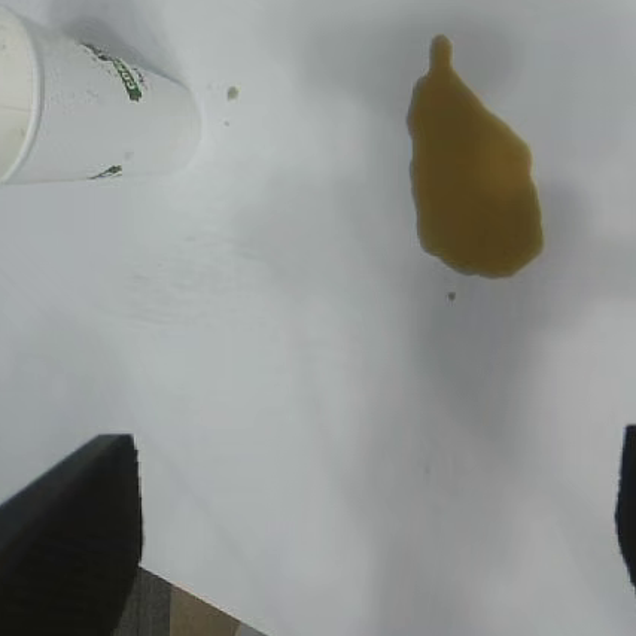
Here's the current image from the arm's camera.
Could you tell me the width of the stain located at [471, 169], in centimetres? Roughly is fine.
6 cm

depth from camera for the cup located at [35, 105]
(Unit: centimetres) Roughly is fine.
31 cm

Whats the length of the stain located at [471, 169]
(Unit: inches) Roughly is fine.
4 in

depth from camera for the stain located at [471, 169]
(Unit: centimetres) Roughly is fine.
35 cm

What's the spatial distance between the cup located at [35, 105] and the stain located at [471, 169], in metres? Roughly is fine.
0.19 m

